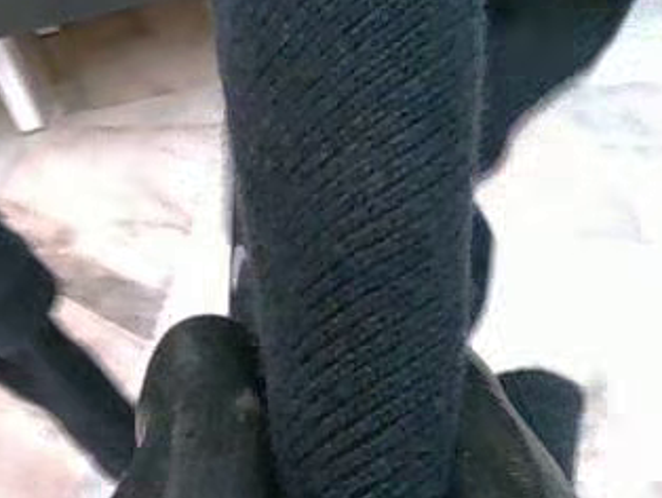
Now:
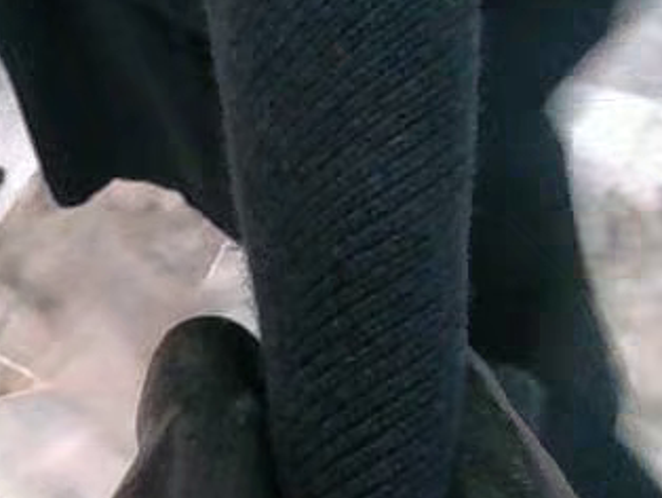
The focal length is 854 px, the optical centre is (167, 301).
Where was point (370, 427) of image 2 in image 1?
on the gripper
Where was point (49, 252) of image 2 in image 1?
out of view
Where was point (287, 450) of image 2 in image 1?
on the gripper
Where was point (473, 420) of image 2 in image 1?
on the gripper
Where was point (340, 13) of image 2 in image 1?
on the gripper
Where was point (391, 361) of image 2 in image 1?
on the gripper
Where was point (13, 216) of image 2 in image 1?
out of view
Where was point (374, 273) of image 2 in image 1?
on the gripper
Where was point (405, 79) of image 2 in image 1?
on the gripper
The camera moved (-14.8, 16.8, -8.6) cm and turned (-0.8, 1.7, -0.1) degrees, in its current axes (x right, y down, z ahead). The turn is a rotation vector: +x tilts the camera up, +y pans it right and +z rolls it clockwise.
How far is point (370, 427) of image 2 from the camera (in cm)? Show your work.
In image 1: it moves with the camera, so can't triangulate
Depth ≈ 5.9 cm
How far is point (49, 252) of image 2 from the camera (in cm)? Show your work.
In image 1: out of view, so can't triangulate
Depth ≈ 107.8 cm
